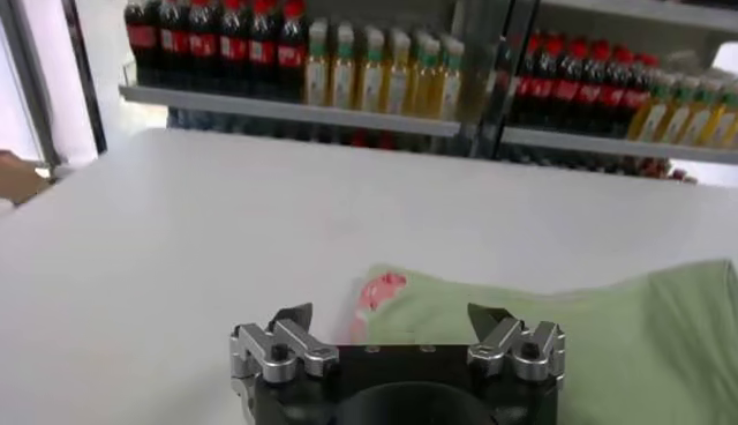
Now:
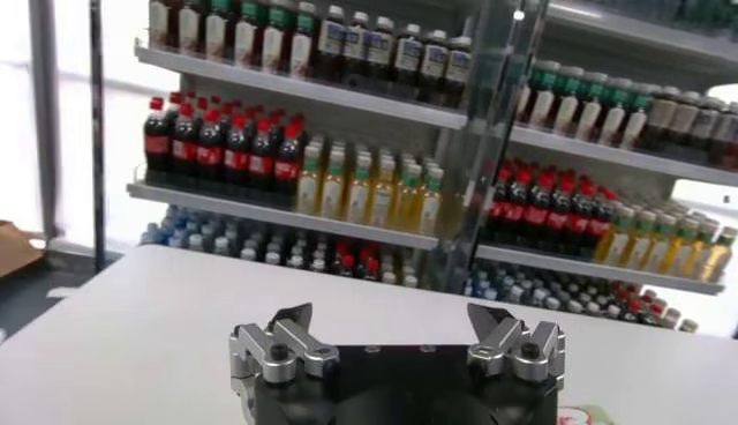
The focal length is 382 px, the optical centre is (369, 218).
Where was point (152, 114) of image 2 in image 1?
[132, 1]
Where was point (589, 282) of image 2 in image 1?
[619, 163]
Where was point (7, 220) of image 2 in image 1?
[6, 148]
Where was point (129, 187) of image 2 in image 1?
[122, 90]
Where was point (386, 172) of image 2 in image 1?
[401, 52]
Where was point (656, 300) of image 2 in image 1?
[687, 178]
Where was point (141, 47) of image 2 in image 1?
out of view
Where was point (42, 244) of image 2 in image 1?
[46, 173]
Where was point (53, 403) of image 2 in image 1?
[83, 262]
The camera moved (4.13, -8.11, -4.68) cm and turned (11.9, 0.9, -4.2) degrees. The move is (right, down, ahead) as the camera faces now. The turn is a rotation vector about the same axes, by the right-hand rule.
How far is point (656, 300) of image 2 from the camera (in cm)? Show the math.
Match in image 1: (687, 178)
Lens distortion: small
Without the rotation = (687, 178) rotated by (-11.9, -0.9, 4.2) degrees = (678, 281)
Shift in x = 678 − 656 = 22 px
Pixels from centre = 678 − 369 = 309 px
Depth = (focal length × move right − pixels from centre × move ahead) / shift = (382 × 4.13 − 309 × (-4.68)) / 22 = (1577.66 − (-1446.12)) / 22 = 3023.78 / 22 = 137.4 cm
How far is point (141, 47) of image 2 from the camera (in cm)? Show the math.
Match in image 1: out of view, so can't triangulate
Estimated depth ≈ 96.0 cm
